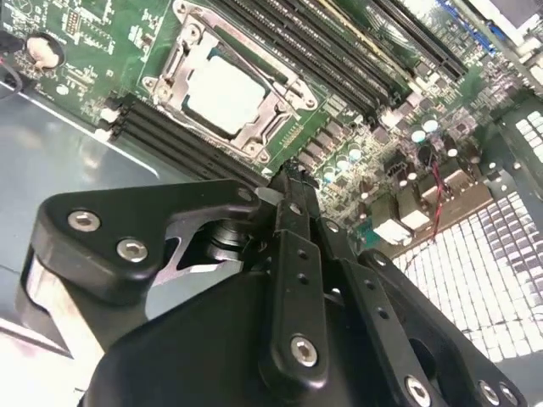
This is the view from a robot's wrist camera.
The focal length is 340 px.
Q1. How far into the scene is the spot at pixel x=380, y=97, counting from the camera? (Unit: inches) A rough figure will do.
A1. 8 in

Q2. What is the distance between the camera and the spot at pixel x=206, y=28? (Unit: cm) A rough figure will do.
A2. 19 cm

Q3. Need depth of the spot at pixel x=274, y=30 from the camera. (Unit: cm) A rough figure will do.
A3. 19 cm

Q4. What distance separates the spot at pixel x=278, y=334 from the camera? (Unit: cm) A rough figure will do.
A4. 6 cm

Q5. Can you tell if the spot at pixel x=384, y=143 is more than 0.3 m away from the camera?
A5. no

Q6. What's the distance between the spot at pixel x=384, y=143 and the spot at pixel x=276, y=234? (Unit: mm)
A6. 156 mm

